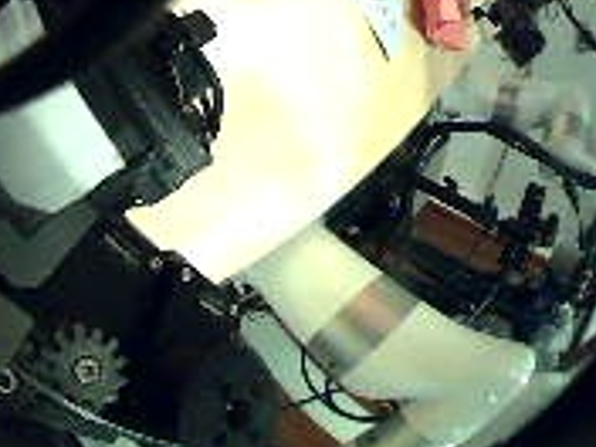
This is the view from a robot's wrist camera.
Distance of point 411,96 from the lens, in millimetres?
269 millimetres
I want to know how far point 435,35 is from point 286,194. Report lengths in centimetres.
23.3 centimetres
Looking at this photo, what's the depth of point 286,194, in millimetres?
205 millimetres
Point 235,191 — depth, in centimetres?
16.6 centimetres
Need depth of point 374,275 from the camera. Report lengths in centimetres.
25.1 centimetres
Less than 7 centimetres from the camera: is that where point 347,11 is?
no
